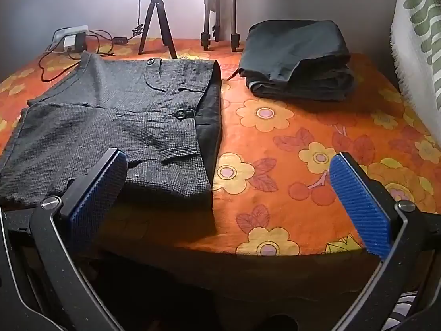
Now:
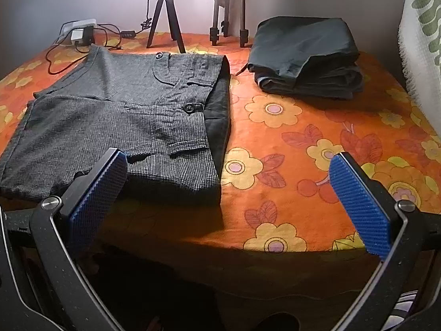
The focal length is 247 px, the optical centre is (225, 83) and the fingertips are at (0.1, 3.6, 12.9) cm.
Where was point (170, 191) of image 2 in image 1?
[162, 197]
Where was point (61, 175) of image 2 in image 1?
[55, 183]
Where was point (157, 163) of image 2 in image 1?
[149, 170]
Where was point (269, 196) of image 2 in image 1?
[261, 200]
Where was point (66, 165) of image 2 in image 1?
[59, 172]
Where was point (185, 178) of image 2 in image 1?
[177, 185]
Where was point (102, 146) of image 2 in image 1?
[94, 153]
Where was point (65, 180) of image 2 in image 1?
[58, 188]
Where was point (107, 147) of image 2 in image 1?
[101, 152]
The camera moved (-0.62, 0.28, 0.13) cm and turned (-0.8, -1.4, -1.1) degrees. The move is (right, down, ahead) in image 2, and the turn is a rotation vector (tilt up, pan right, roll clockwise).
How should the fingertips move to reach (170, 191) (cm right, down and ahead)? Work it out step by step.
Match in image 1: (162, 197)
Lens distortion: too large to triangulate
Depth ≈ 26.2 cm
Right of the camera ≈ -6.4 cm
Down from the camera ≈ 12.5 cm
From the fingertips = (right, down, depth) - fingertips = (-6.4, 12.5, 26.2) - (0.1, 3.6, 12.9) = (-6.5, 8.9, 13.3) cm
Would closing now pinch that exact spot? no
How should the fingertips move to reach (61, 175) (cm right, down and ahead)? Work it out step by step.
Match in image 1: (55, 183)
Lens distortion: too large to triangulate
Depth ≈ 24.8 cm
Right of the camera ≈ -21.0 cm
Down from the camera ≈ 11.8 cm
From the fingertips = (right, down, depth) - fingertips = (-21.0, 11.8, 24.8) - (0.1, 3.6, 12.9) = (-21.1, 8.2, 11.9) cm
Would closing now pinch that exact spot? no
